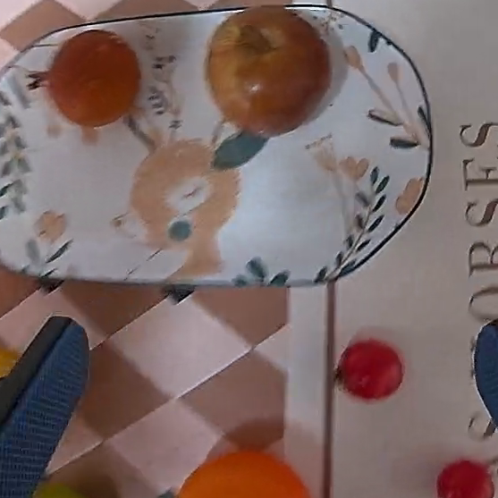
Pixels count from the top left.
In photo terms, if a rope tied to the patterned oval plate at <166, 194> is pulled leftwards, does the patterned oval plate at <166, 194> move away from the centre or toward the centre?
away from the centre
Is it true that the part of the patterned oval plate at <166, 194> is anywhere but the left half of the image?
no
